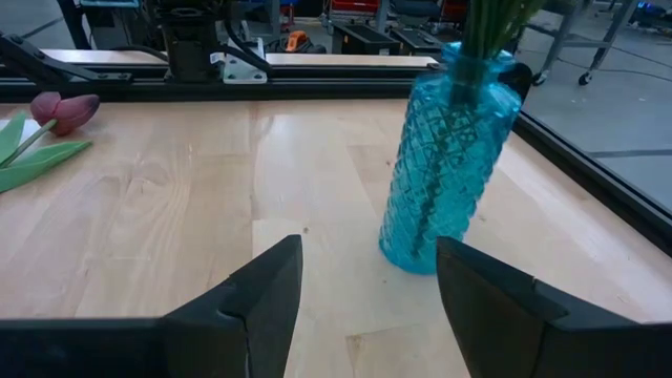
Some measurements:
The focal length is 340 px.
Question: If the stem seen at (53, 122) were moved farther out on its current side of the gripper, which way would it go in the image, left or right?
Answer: Left.

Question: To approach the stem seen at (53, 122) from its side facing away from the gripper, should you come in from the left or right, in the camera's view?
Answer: Left.

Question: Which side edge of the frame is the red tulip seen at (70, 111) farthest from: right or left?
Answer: Right.

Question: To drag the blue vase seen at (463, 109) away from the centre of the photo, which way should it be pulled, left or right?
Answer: Right.

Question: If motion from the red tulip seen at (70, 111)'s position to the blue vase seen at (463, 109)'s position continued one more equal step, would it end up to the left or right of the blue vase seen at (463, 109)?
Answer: Right.

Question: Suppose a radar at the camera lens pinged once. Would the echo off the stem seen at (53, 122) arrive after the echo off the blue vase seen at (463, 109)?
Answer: Yes.

